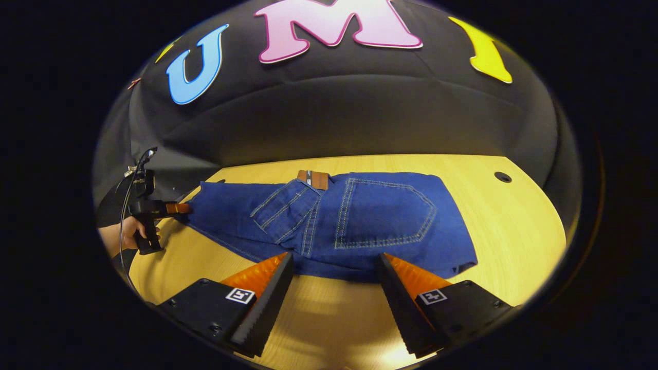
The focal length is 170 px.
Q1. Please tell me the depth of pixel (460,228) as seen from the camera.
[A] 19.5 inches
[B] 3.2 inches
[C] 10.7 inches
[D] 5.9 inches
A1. D

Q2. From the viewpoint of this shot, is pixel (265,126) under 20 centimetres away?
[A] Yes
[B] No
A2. B

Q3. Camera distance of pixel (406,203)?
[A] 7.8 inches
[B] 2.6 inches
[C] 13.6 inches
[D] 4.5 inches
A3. A

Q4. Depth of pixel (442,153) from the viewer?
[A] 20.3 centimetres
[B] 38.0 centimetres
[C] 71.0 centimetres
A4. B

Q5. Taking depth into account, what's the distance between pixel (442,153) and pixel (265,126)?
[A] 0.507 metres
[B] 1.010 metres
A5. A

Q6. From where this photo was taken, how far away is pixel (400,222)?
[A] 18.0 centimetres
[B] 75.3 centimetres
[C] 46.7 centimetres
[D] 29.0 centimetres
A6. A

